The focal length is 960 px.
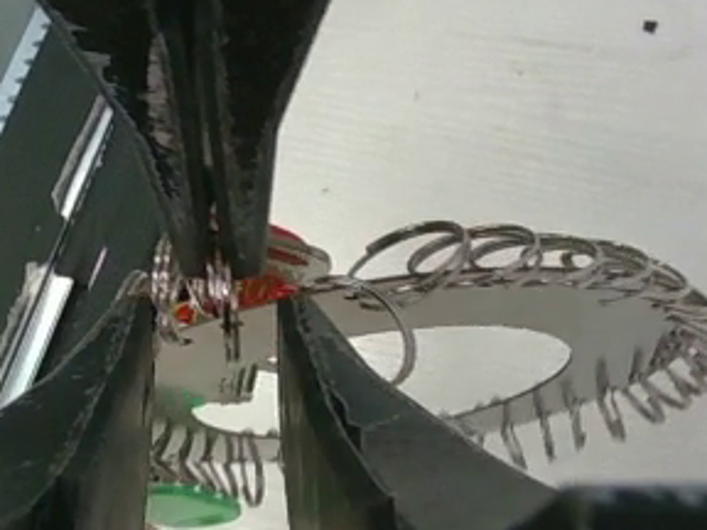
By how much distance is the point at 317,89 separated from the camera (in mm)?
430

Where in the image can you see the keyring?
(524,325)

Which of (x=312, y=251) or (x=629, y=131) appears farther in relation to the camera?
(x=629, y=131)

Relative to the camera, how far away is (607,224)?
0.387 metres

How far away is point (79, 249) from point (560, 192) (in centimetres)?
20.4

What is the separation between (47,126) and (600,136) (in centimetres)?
24.6

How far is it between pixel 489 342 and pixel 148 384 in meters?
0.261

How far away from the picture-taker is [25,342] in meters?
0.398

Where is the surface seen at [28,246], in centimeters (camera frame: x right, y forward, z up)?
(-14.5, 41.5, 0.8)

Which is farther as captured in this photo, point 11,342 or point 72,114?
point 72,114

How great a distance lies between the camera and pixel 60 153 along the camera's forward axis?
0.430m

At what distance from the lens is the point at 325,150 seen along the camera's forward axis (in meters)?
0.417

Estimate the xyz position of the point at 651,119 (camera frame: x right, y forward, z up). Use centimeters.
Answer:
(11.9, 40.2, 6.0)

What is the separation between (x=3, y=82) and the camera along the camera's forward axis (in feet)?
1.479

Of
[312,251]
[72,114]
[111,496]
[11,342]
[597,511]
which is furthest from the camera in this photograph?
[72,114]

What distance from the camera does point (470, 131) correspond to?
16.17 inches

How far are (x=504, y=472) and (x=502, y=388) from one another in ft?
0.948

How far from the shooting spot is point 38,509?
68 millimetres

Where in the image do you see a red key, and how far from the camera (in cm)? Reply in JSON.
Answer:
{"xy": [187, 310], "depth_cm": 15.6}
